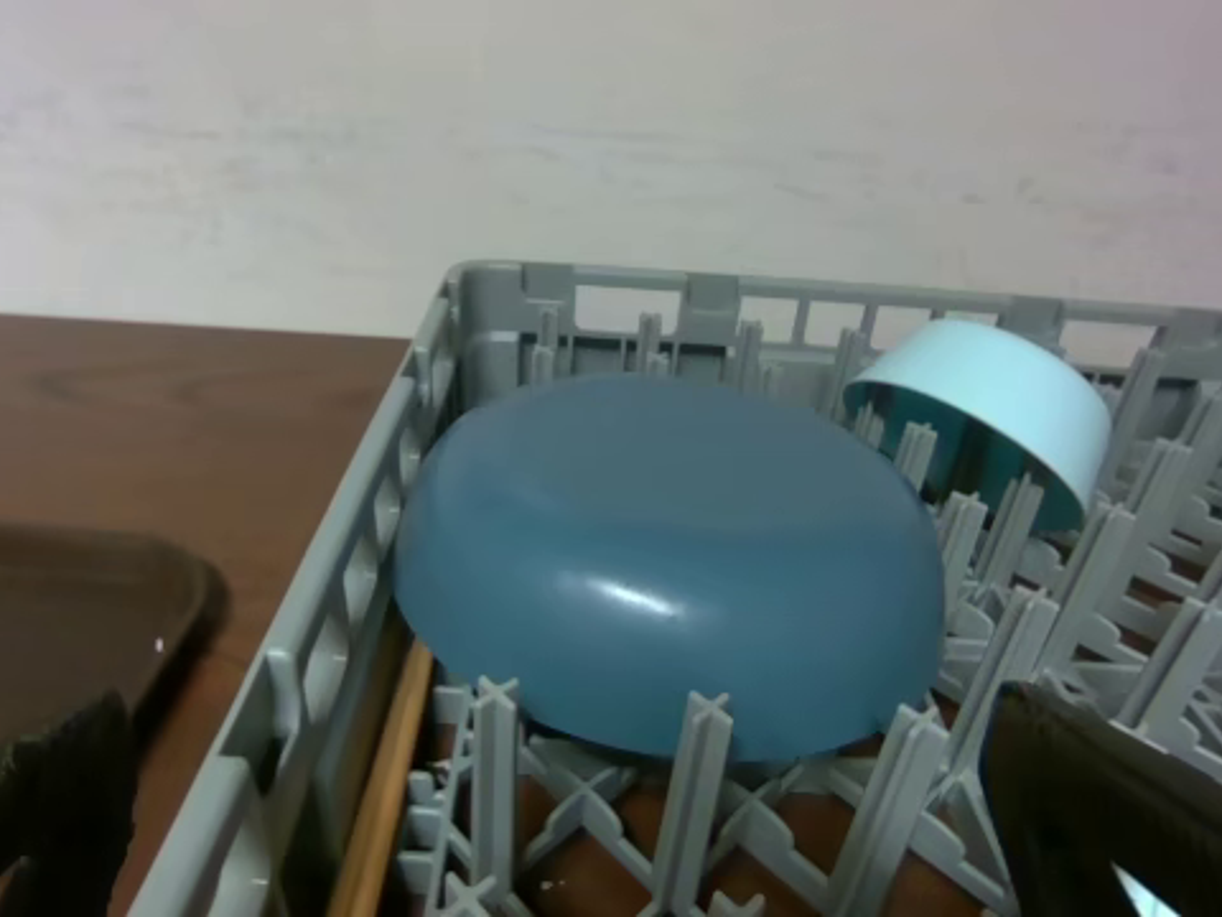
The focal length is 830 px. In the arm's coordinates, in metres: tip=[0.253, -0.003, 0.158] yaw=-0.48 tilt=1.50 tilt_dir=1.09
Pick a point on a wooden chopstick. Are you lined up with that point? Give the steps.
Wooden chopstick: pixel (380, 790)
Going straight down, the gripper lands: below the image
Offset right in the image ≈ -0.054 m
Offset up in the image ≈ 0.106 m
Image right, in the arm's axes = (cos(yaw), sin(yaw)) = (cos(-0.48), sin(-0.48)) = (0.887, -0.462)
Image up, in the arm's axes = (-sin(yaw), cos(yaw)) = (0.462, 0.887)
Move = offset right × image right + offset up × image up = -0.054 × (0.887, -0.462) + 0.106 × (0.462, 0.887) = (0.001, 0.119) m
New position = tip + move = (0.253, -0.003) + (0.001, 0.119) = (0.254, 0.116) m
Distance to move = √(0.001² + 0.119²) = 0.119 m
Lined up (within 0.02 m)? 0.119 ≥ 0.02, so no
